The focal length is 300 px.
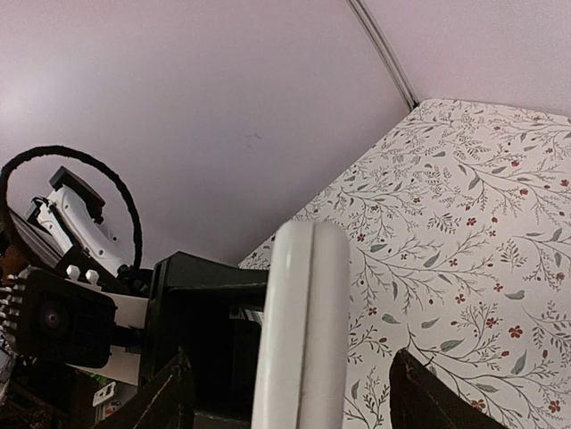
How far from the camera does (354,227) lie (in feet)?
1.934

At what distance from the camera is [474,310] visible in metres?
0.324

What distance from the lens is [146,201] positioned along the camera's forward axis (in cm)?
67.7

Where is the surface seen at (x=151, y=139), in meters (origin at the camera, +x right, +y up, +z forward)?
(-0.310, 0.166, 0.637)

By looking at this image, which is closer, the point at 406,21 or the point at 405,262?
the point at 405,262

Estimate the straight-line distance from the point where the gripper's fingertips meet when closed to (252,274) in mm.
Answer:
45

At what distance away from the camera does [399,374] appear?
0.083 meters

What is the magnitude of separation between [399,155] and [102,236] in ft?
2.032

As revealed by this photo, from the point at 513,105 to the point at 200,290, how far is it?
0.721 m

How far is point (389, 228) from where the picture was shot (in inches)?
20.78

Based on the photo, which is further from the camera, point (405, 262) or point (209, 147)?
point (209, 147)

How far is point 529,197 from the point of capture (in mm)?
369

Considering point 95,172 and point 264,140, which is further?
point 264,140

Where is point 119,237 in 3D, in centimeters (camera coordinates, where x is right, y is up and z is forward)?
(-41.1, -6.0, 66.9)

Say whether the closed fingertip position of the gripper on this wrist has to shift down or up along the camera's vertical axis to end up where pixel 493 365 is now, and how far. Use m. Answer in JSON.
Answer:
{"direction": "down", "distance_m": 0.120}

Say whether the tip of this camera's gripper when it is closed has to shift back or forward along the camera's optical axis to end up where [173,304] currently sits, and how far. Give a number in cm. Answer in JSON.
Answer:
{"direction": "forward", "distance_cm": 5.6}

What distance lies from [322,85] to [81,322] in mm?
758

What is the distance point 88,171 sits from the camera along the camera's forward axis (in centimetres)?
59.9

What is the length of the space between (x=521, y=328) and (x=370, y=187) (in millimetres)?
440

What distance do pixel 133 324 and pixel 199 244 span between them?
0.625 m

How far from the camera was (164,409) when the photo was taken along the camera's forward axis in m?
0.068

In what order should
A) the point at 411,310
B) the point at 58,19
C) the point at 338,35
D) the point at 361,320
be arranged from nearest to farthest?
the point at 411,310, the point at 361,320, the point at 58,19, the point at 338,35

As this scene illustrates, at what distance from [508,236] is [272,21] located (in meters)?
0.670

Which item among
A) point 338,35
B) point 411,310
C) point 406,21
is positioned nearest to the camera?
point 411,310

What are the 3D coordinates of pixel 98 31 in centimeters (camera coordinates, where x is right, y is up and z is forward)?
(-42.1, 40.4, 50.8)

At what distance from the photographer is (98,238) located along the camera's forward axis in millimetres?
309

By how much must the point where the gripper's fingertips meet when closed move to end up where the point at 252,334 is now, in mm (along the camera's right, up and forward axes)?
(-22, -20, 77)
